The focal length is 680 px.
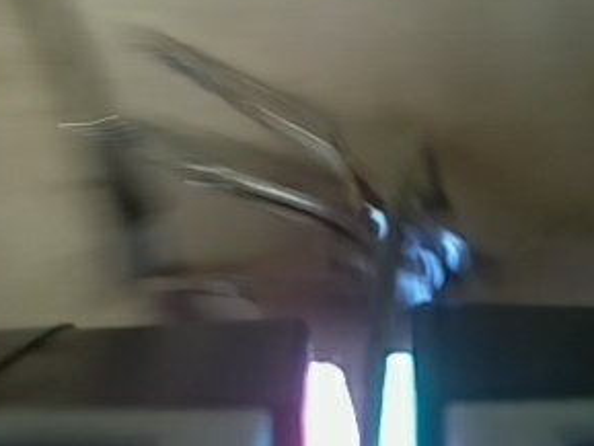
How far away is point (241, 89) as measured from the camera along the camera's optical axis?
0.110m

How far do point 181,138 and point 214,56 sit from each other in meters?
0.015

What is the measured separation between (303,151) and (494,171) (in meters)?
0.032

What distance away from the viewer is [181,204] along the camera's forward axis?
0.385 feet

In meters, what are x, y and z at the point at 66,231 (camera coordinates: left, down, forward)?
(0.040, 0.002, 0.120)

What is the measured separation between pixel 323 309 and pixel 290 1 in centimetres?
5.4

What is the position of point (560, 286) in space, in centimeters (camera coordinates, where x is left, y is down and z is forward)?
(-4.6, 1.1, 11.7)

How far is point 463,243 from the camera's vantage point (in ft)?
0.380

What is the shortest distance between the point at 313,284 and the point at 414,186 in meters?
0.025

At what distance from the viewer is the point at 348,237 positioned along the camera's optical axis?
0.383ft

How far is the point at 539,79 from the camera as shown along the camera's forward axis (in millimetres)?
105

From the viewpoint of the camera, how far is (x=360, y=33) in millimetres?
105

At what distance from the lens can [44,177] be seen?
0.117m

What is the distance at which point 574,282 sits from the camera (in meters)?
0.117

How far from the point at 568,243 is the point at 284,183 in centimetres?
4.9

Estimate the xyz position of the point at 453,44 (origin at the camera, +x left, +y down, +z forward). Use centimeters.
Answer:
(-2.5, -2.8, 10.4)

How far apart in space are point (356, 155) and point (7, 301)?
6.8 cm

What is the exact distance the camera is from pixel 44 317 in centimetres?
12.7
